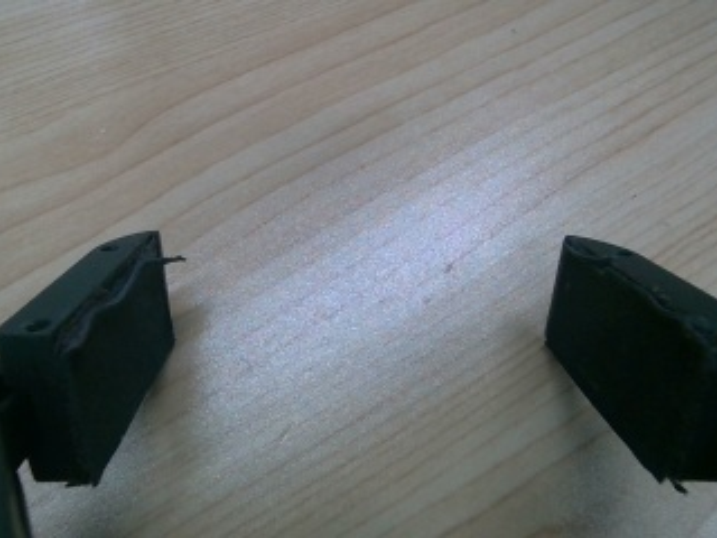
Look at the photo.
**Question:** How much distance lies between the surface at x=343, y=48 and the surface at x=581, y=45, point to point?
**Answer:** 72 millimetres

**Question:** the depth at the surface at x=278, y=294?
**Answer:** 107 millimetres

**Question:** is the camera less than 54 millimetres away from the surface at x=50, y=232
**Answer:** no

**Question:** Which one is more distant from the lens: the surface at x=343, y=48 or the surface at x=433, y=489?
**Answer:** the surface at x=343, y=48

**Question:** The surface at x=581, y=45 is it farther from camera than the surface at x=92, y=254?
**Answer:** yes

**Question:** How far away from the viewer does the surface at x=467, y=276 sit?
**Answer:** 113 millimetres

